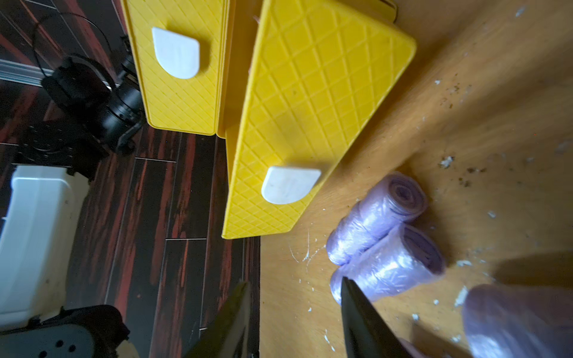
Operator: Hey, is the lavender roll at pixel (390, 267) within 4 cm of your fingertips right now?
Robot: No.
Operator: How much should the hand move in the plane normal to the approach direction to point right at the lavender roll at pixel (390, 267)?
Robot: 6.8 cm to the right, 2.4 cm down.
